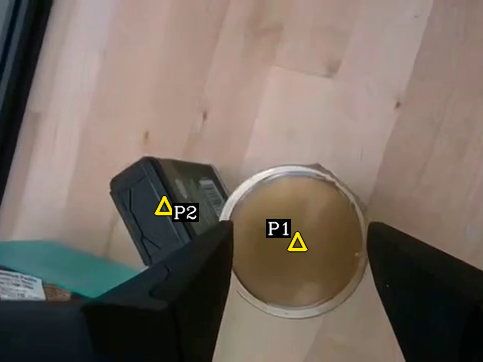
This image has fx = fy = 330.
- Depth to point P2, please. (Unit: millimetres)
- Approx. 164mm
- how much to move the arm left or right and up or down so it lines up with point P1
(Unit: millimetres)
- 0mm to the left / 6mm down
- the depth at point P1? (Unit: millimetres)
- Approx. 121mm
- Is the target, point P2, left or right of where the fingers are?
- Left
